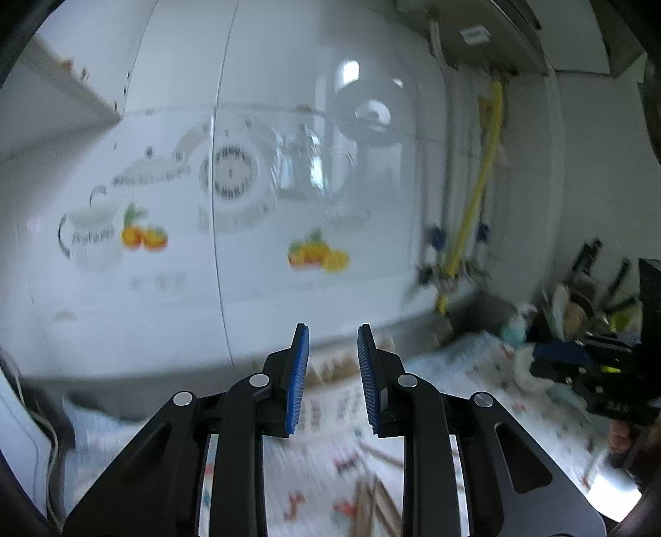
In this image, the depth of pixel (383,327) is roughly 47.8 cm.
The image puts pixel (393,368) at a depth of 8.6 cm.
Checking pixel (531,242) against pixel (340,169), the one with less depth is pixel (340,169).
